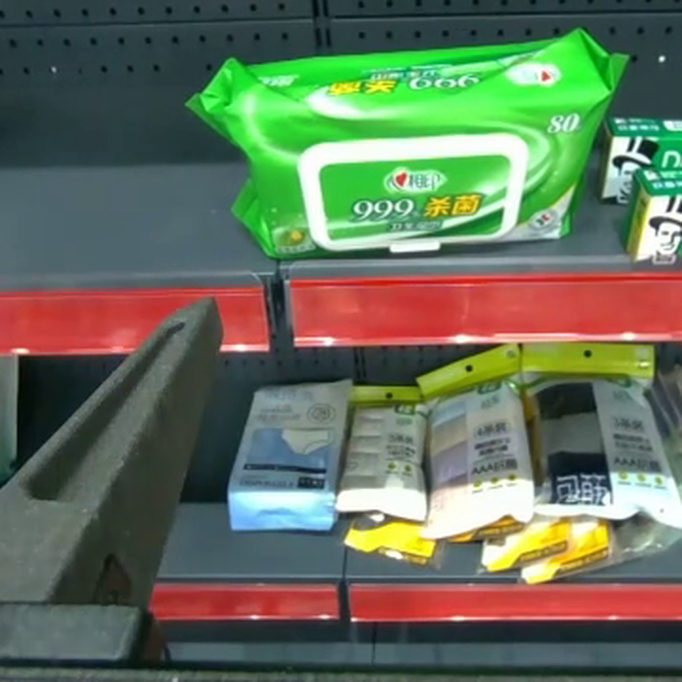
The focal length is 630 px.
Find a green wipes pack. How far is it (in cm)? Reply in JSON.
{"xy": [417, 150], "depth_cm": 29.4}
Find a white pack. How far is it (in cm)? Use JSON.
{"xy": [383, 489], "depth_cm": 68.1}
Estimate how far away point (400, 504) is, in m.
0.677
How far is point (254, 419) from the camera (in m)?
0.743
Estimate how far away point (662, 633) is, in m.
0.710
